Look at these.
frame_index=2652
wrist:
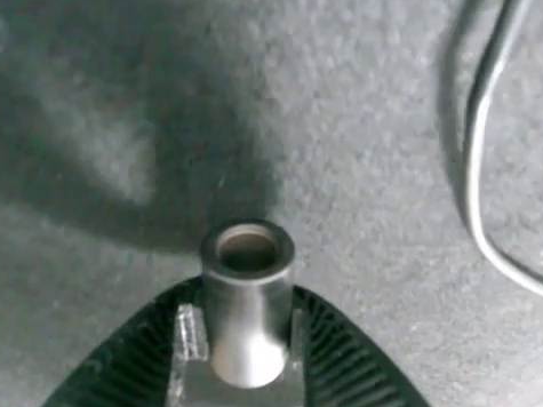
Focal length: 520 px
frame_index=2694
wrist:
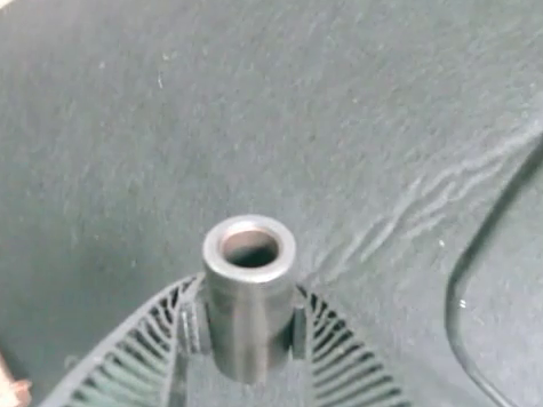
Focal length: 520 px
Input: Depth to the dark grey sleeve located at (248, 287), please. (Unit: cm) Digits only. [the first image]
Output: 10.2
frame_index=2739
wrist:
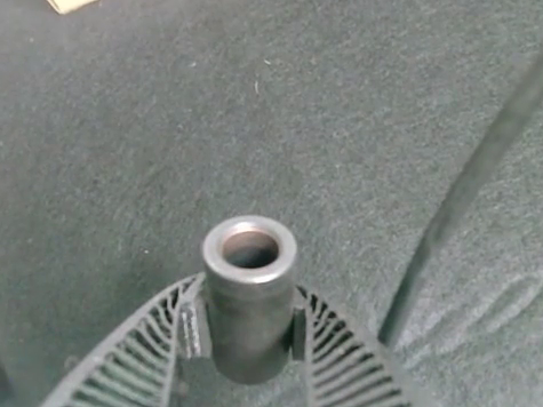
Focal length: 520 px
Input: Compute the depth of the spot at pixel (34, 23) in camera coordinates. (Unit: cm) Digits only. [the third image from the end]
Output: 8.9
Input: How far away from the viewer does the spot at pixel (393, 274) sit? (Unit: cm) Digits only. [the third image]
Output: 17.2
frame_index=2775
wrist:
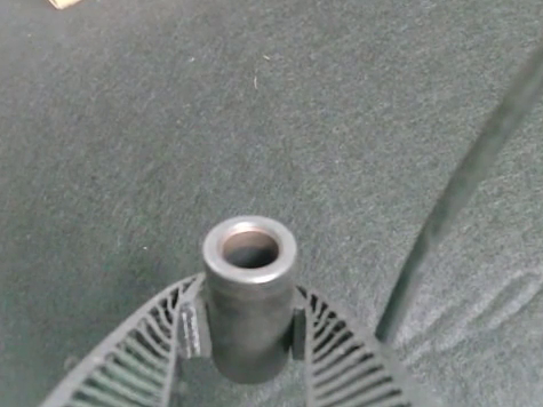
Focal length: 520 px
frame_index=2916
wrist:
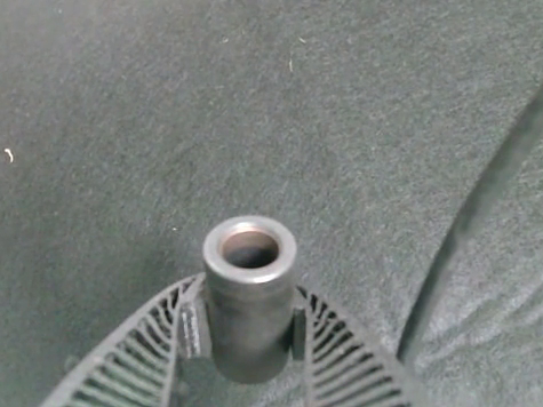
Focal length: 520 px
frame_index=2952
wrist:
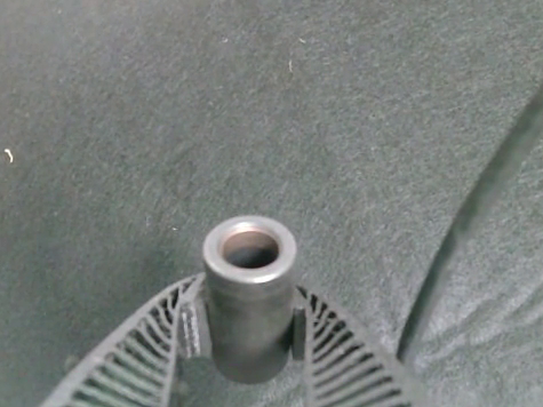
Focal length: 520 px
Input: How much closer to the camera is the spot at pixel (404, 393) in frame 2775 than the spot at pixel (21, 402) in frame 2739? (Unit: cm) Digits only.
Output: 9.0
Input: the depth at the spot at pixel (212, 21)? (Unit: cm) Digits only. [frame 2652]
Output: 9.1
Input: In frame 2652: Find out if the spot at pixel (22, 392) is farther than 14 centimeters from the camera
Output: yes
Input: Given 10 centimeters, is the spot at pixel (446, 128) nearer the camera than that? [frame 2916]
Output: no
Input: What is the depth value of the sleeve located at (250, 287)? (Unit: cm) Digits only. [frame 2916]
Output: 10.2
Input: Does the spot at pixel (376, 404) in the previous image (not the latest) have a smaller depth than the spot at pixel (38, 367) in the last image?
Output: yes
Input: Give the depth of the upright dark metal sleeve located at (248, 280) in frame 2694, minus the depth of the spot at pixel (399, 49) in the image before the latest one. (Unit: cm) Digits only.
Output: -9.4
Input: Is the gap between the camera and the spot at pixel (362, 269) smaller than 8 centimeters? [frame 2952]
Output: no
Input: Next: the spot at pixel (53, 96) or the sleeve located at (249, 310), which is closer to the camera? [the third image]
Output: sleeve located at (249, 310)
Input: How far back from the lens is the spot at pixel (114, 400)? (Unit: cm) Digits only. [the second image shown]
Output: 8.7
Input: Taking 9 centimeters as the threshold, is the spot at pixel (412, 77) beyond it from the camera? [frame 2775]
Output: yes
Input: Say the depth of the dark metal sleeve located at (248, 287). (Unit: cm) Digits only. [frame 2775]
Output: 10.2
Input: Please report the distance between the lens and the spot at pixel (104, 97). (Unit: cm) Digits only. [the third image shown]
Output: 21.6
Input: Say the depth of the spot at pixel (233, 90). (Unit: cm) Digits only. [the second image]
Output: 23.2
